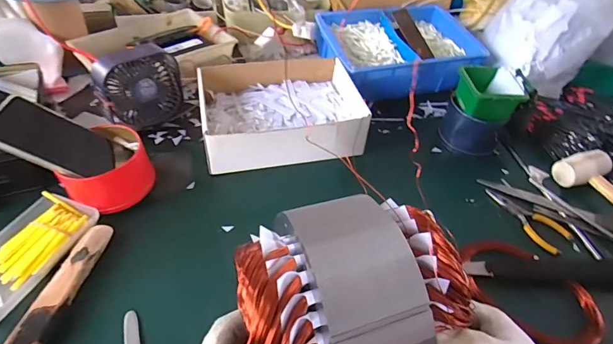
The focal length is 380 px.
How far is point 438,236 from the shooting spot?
0.961ft

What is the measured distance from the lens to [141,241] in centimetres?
48.2

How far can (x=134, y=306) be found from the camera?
42.7 centimetres

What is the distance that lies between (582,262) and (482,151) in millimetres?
210

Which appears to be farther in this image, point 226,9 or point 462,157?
point 226,9

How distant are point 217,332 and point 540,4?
0.775 meters

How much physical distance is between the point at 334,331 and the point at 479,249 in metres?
0.330

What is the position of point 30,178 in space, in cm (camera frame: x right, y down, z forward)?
(-36.1, 0.8, 52.2)

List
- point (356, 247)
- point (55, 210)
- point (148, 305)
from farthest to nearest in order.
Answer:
point (55, 210) > point (148, 305) > point (356, 247)

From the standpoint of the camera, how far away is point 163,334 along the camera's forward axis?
0.410 meters

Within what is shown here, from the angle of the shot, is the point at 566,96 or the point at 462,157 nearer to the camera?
the point at 462,157

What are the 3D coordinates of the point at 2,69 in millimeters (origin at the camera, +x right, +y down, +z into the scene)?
(-468, -160, 609)

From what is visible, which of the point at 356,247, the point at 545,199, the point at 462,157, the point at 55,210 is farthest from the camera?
the point at 462,157

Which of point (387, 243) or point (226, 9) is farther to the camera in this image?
point (226, 9)

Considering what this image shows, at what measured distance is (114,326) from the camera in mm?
411

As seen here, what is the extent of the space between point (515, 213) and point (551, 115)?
22.7 centimetres

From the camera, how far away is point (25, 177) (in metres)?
0.520

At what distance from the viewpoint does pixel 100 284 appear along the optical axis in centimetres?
44.0

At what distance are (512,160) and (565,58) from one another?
0.758 ft

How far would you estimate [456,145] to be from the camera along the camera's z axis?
24.48 inches

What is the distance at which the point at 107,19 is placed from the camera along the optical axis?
2.576ft

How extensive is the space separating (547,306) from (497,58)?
508 millimetres

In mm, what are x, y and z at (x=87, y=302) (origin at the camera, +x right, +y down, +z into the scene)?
(-231, 138, 426)
